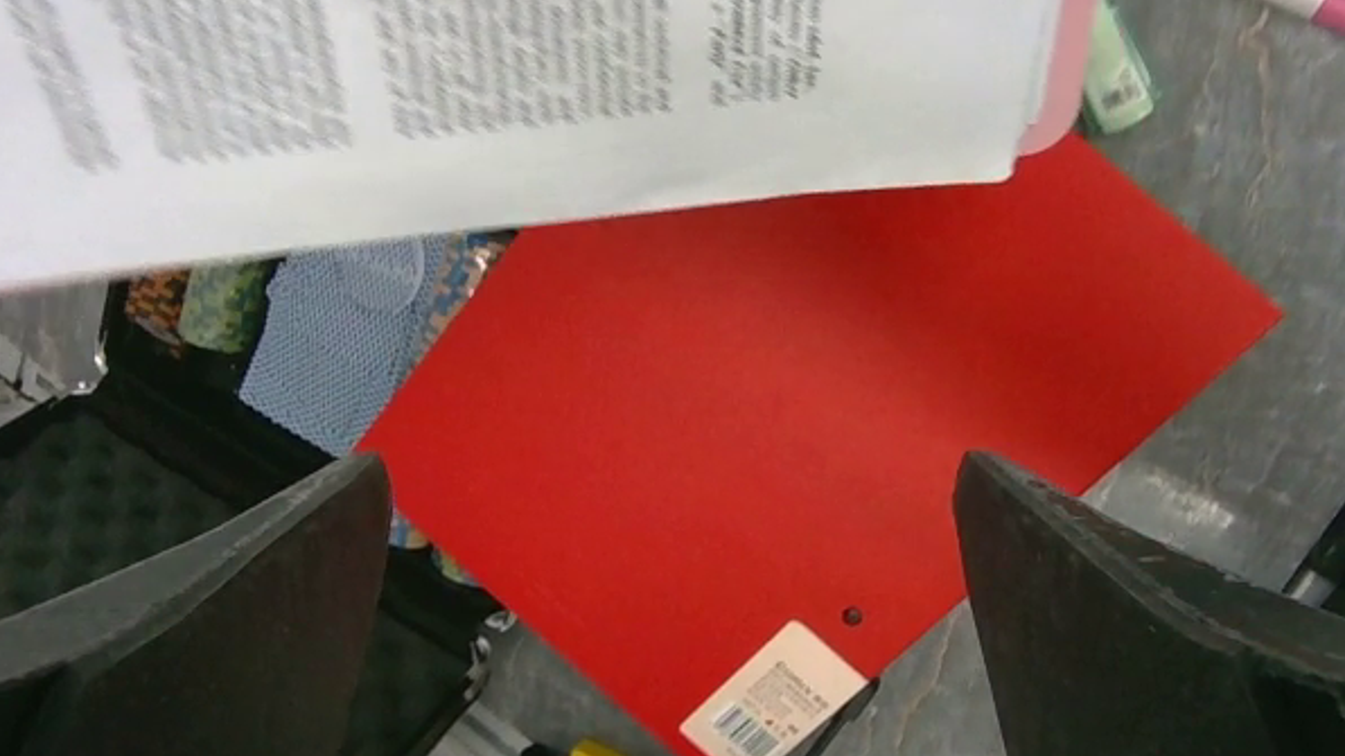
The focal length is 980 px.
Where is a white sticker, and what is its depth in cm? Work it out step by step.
Position in the image: (790, 689)
Opposite edges: (740, 671), (803, 739)
Span in pixels = √((803 - 740)² + (739 - 671)²) = 93 px
True span ≈ 4.0 cm
Distance from the camera = focal length × true span / span in pixels = 980 × 4.0 / 93 = 42.2 cm
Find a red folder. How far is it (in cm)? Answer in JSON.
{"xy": [684, 420], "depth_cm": 40.6}
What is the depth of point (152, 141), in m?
0.19
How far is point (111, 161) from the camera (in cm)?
19.5
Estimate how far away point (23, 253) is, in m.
0.20
